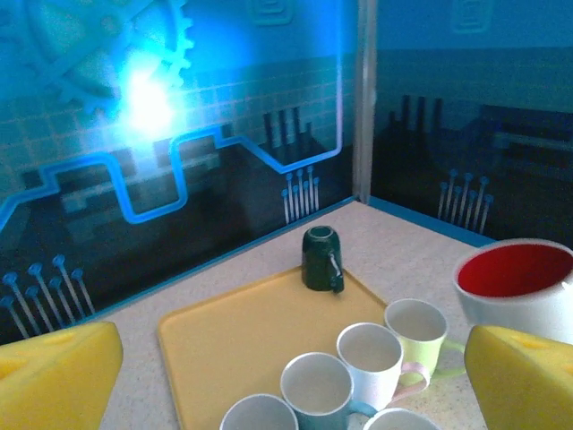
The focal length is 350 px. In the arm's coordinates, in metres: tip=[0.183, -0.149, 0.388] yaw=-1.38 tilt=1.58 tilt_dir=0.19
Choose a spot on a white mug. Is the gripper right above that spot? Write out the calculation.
White mug: at (369, 348)
Where the gripper would land: below the picture
Offset right in the picture ≈ 0.091 m
Offset up in the picture ≈ 0.280 m
Picture right, in the arm's axes = (cos(yaw), sin(yaw)) = (cos(-1.38), sin(-1.38)) = (0.190, -0.982)
Picture up, in the arm's axes = (-sin(yaw), cos(yaw)) = (0.982, 0.190)
Move = offset right × picture right + offset up × picture up = 0.091 × (0.190, -0.982) + 0.280 × (0.982, 0.190) = (0.292, -0.036) m
Goal = tip + move = (0.183, -0.149) + (0.292, -0.036) = (0.475, -0.185) m
Length of the move = √(0.292² + (-0.036)²) = 0.294 m
Lined up (within 0.02 m)? 0.294 ≥ 0.02, so no
